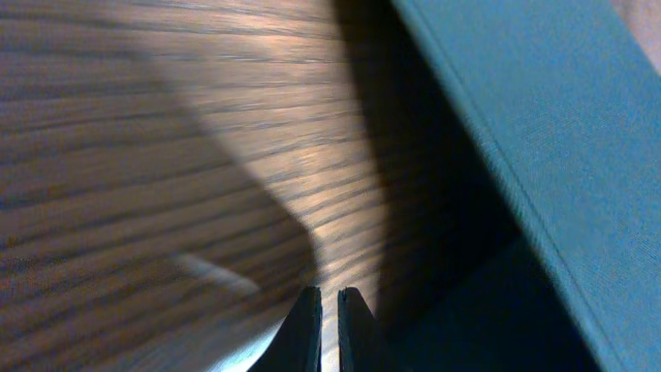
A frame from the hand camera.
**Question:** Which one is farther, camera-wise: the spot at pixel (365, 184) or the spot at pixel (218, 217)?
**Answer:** The spot at pixel (365, 184).

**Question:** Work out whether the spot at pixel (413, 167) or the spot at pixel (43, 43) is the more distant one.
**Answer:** The spot at pixel (413, 167).

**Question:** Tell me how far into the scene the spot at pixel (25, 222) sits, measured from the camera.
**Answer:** Around 6.2 centimetres.

